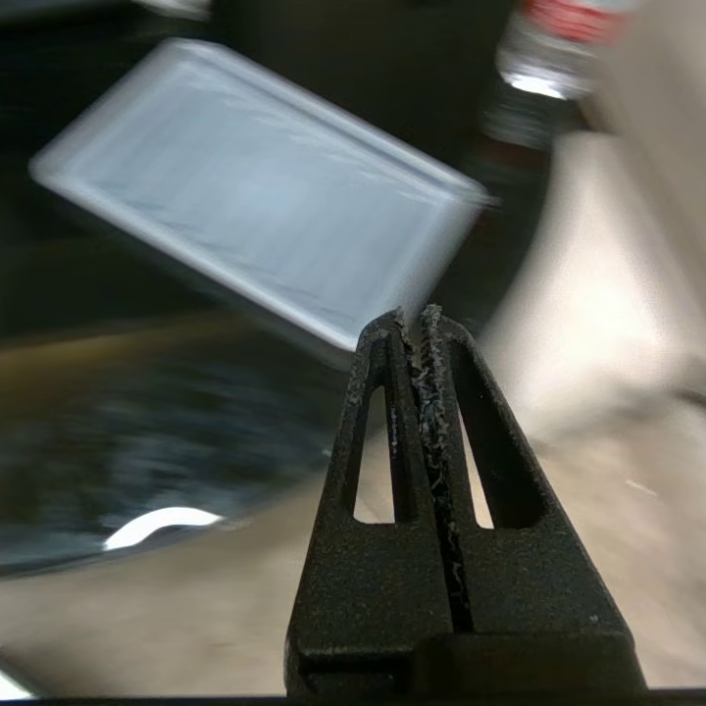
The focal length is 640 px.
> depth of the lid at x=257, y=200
49.1 cm.
